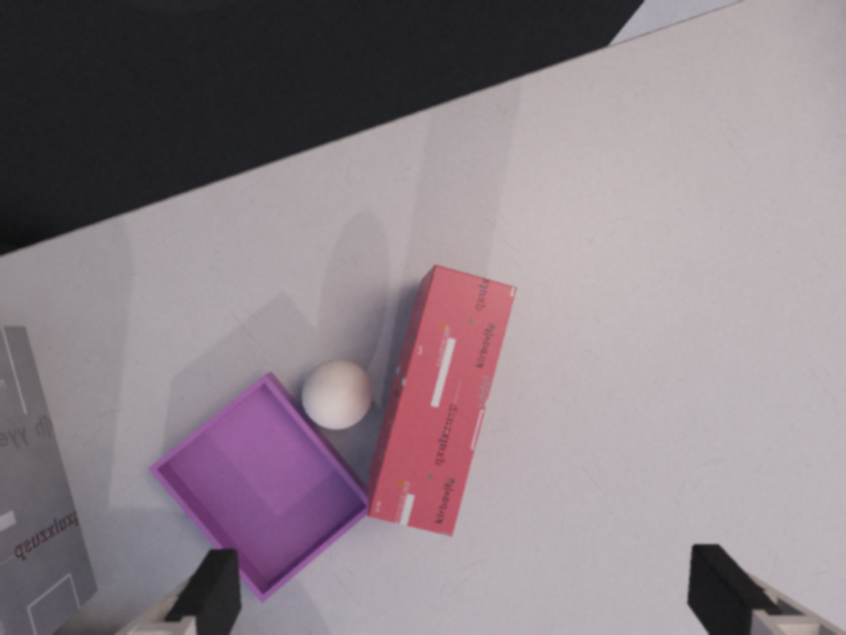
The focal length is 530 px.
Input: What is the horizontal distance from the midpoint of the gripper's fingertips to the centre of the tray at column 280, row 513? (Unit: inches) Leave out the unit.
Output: 3.8
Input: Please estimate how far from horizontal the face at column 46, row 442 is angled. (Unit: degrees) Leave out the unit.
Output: 90
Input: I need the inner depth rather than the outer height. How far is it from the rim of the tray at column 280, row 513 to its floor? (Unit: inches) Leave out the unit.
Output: 0.6
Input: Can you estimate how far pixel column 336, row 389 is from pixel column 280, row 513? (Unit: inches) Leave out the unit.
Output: 3.9
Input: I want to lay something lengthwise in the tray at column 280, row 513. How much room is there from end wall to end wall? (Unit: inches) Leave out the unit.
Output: 3.9
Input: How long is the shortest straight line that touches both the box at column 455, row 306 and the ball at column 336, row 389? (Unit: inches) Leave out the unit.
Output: 0.5
